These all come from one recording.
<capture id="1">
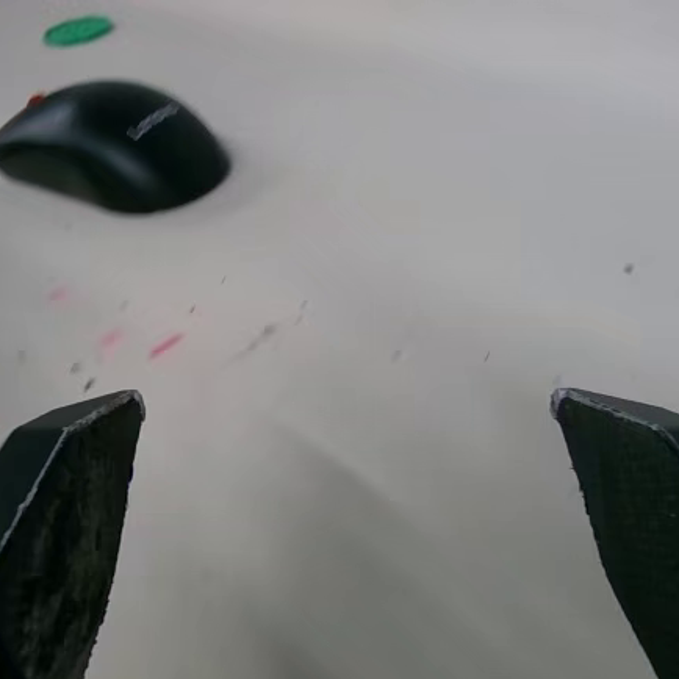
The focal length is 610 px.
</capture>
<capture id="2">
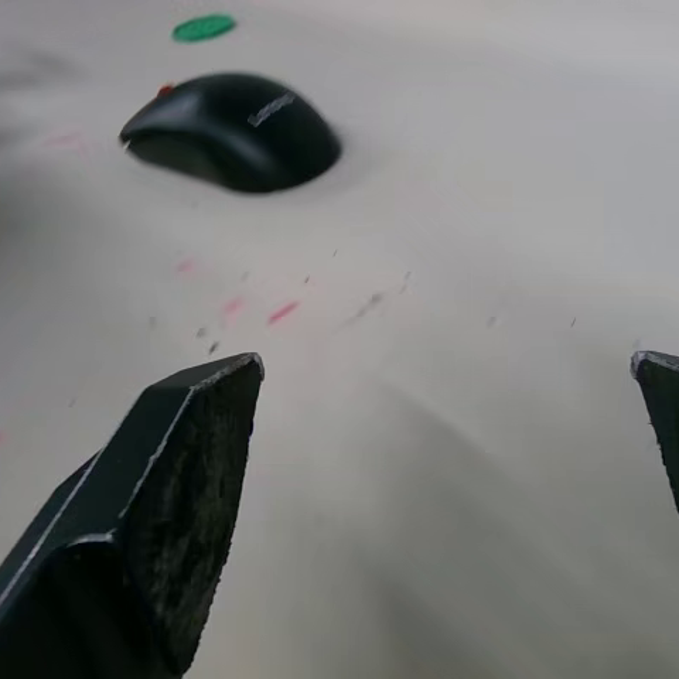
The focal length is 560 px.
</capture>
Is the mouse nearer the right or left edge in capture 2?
left

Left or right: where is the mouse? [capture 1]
left

